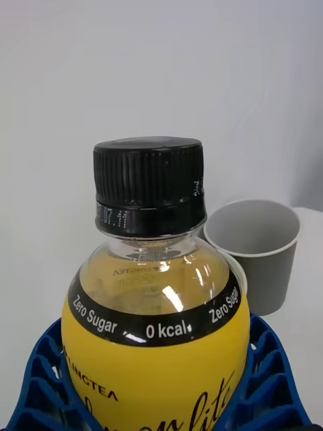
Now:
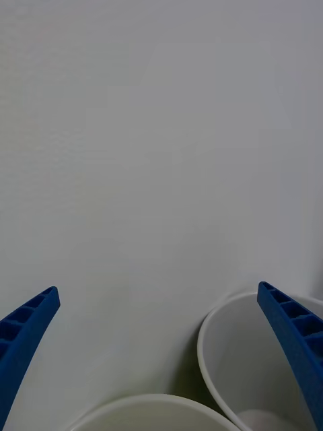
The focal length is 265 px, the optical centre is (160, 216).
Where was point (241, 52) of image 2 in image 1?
[200, 78]
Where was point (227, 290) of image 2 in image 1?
[216, 203]
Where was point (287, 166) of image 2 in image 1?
[244, 126]
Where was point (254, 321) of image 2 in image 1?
[234, 219]
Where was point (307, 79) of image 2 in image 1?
[248, 71]
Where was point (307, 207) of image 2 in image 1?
[267, 146]
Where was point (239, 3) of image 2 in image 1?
[195, 55]
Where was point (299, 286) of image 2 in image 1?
[273, 199]
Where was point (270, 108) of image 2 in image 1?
[224, 98]
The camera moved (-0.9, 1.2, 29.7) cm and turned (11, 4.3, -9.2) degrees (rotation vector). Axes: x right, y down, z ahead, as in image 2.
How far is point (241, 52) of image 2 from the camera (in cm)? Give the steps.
Same point in image 1: (200, 78)
Lens distortion: small
Without the rotation = (200, 78) rotated by (-11, -4.3, 9.2) degrees = (194, 144)
Parallax in y = 144 − 52 = 92 px
Pixels from centre = 144 − 216 = -72 px
Depth = (focal length × move down − pixels from centre × move ahead) / parallax = (265 × 1.2 − (-72) × 29.7) / 92 = (318 − (-2138.4)) / 92 = 2456.4 / 92 = 26.7 cm
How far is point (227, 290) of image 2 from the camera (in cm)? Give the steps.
Same point in image 1: (216, 203)
Lens distortion: small
Without the rotation = (216, 203) rotated by (-11, -4.3, 9.2) degrees = (193, 261)
Parallax in x = 193 − 227 = -34 px
Pixels from centre = 193 − 160 = 33 px
Depth = (focal length × move right − pixels from centre × move ahead) / parallax = (265 × (-0.9) − 33 × 29.7) / (-34) = (-238.5 − 980.1) / (-34) = -1218.6 / (-34) = 35.8 cm
